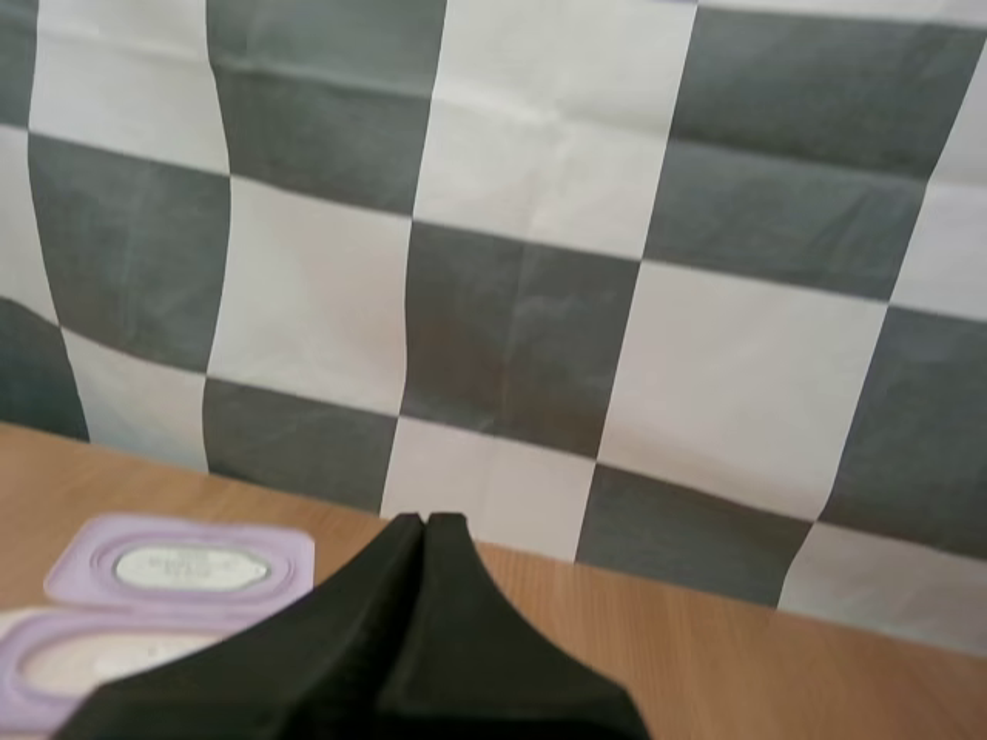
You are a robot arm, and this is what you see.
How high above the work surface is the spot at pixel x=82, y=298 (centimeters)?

It's 11.7cm up.

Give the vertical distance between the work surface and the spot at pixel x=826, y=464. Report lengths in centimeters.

It's 12.6cm up.

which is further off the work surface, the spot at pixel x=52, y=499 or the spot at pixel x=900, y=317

It's the spot at pixel x=900, y=317.

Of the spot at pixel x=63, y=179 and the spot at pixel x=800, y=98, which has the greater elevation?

It's the spot at pixel x=800, y=98.

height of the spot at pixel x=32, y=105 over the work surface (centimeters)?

Its height is 25.6cm.

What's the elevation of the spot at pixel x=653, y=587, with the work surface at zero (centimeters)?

Its height is 0.0cm.

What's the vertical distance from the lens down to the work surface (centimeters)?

It's 26.8cm up.

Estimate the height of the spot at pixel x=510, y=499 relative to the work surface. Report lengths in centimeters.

Its height is 3.6cm.

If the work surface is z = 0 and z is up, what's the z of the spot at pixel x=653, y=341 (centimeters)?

It's 18.2cm up.

